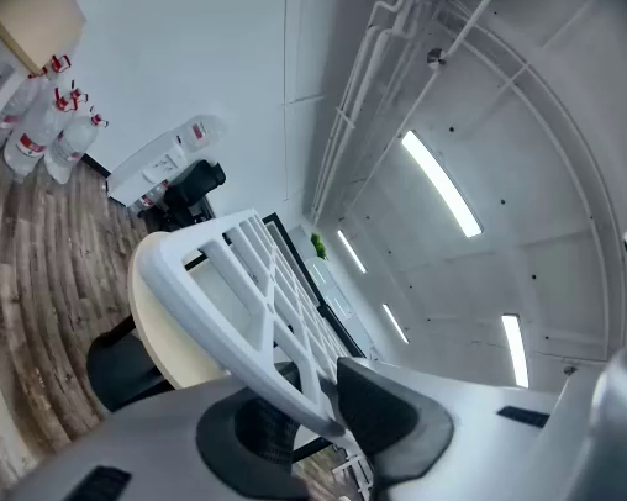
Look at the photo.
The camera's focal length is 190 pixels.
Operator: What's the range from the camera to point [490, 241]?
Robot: 1.87 meters from the camera.
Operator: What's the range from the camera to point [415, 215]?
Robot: 2.92 meters from the camera.
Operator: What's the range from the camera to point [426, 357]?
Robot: 3.97 meters from the camera.
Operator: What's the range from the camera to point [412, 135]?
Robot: 1.96 meters from the camera.
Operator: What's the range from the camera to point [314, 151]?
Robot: 3.40 meters from the camera.
